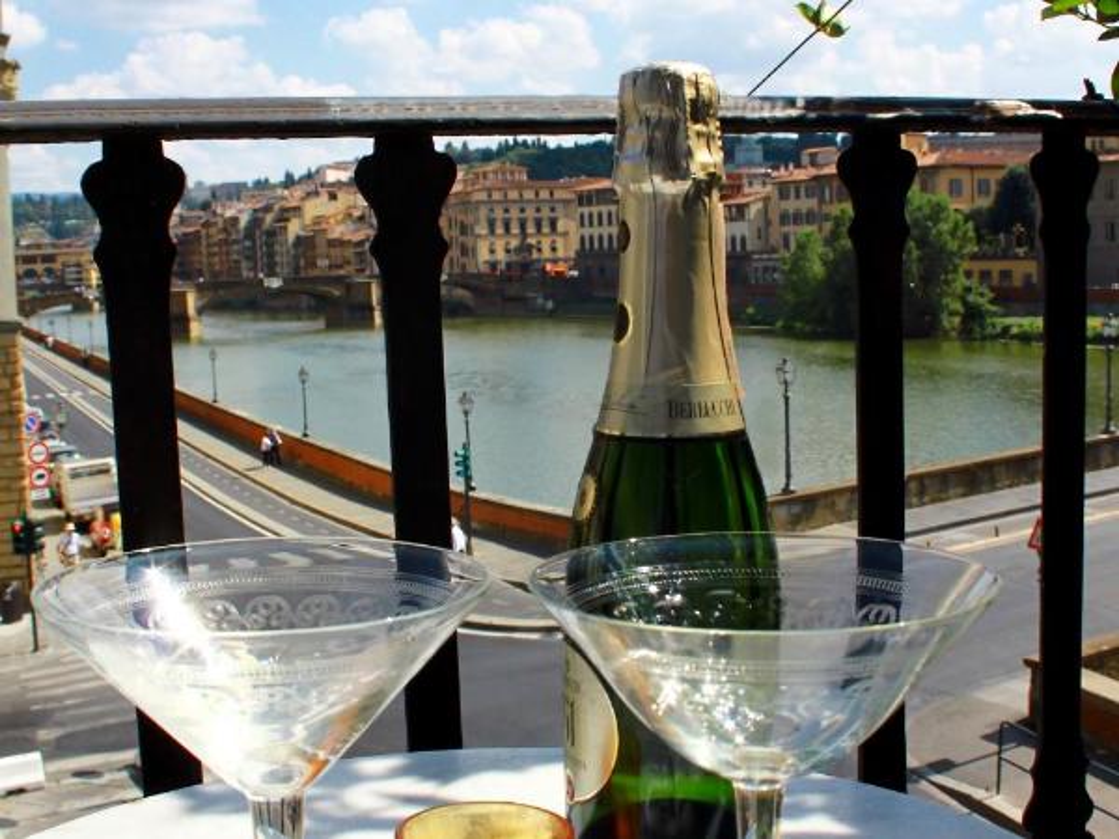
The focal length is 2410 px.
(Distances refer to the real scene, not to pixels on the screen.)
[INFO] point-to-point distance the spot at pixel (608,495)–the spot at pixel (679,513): 0.07 m
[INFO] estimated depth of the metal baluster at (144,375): 2.51 m
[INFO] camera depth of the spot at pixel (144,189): 2.50 m
